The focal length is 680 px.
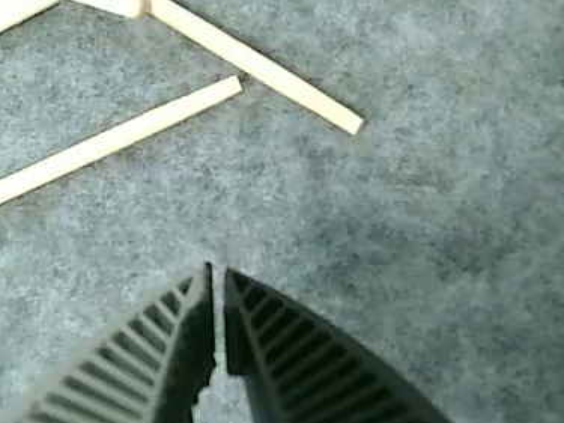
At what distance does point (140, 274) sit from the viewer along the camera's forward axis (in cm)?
18.8

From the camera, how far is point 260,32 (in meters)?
0.178

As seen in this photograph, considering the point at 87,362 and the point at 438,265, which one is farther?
the point at 438,265

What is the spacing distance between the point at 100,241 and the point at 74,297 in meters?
0.017

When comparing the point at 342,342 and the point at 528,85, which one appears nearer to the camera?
the point at 342,342

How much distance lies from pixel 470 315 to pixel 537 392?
25 mm

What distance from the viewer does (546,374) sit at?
177 mm

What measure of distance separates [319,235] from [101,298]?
0.205 ft

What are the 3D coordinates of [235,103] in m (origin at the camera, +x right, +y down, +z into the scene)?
(-0.012, -0.029, 0.181)

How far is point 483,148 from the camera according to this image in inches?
6.85

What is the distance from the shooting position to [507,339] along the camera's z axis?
0.177 metres

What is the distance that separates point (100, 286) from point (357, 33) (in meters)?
0.097

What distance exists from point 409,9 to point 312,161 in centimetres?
4.6

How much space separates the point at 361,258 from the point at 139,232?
0.199 feet

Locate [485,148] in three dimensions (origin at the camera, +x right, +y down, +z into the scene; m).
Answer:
(0.051, -0.016, 0.174)

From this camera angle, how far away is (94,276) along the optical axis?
190mm

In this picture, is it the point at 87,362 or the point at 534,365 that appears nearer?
the point at 87,362

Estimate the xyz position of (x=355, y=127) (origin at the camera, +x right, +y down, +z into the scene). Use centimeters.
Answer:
(1.9, -2.2, 17.5)

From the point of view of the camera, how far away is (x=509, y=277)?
17.6cm

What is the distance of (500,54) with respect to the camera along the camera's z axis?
0.171 m

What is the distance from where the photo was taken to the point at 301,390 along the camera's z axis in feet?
0.319
